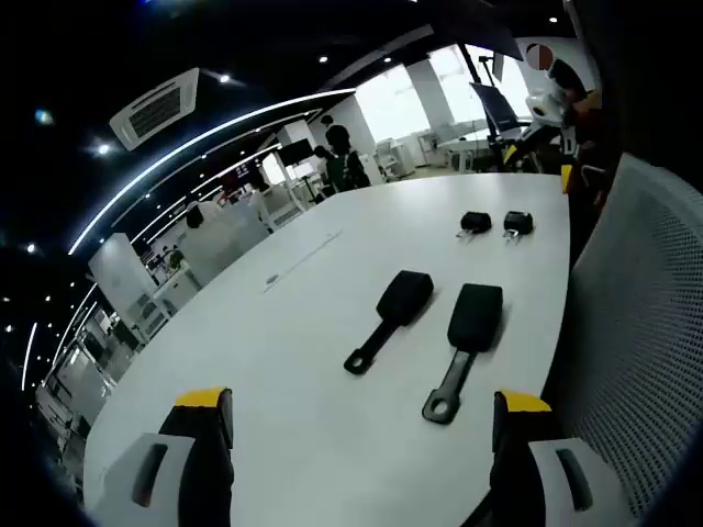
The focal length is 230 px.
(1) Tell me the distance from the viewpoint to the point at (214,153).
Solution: Roughly 424.2 cm.
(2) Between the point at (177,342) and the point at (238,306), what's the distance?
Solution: The distance is about 29.9 cm.
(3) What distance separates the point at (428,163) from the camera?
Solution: Roughly 398.1 cm from the viewpoint.
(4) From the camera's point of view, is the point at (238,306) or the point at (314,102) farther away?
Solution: The point at (314,102) is farther.
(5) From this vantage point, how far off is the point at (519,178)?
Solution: About 50.4 cm from the camera.
